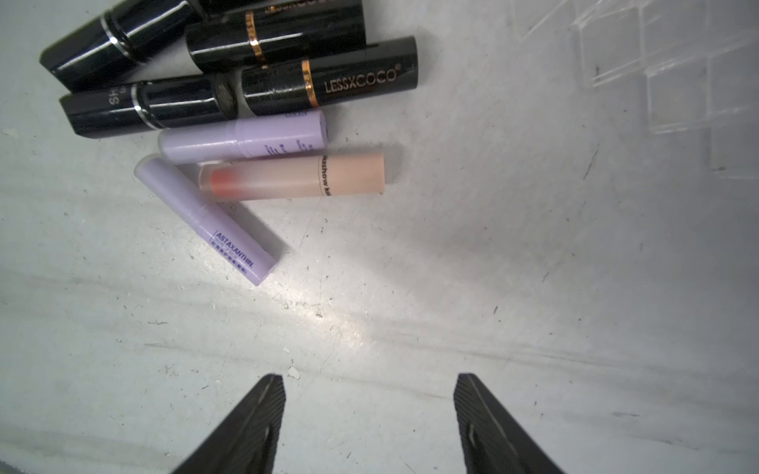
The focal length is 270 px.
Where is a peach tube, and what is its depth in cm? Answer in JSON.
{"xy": [293, 176], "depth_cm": 13.2}
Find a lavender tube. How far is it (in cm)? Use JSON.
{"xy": [209, 222], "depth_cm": 13.8}
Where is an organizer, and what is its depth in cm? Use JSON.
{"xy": [656, 69], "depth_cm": 12.6}
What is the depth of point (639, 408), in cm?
16.3
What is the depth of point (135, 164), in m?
0.15
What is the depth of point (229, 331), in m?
0.17
